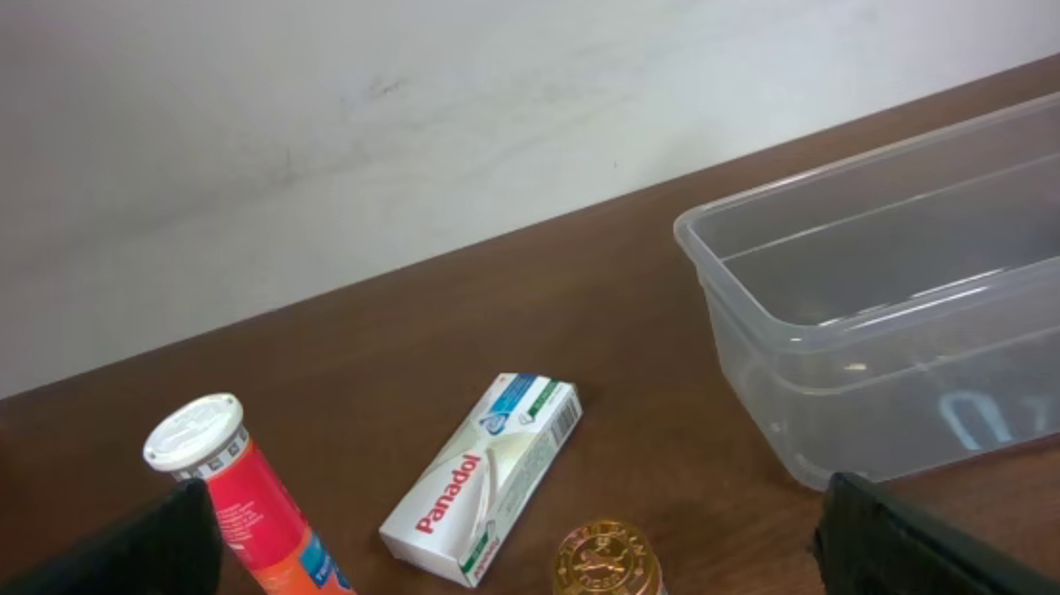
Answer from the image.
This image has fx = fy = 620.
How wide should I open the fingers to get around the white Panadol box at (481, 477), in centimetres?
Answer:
5.2 centimetres.
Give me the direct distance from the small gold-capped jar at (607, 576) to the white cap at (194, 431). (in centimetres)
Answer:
14.6 centimetres.
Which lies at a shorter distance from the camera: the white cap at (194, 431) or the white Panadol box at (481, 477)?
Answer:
The white cap.
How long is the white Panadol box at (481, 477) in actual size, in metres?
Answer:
0.120 metres.
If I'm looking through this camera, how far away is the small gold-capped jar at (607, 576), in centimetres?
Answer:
21.0 centimetres.
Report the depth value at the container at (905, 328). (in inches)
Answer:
8.8 inches.
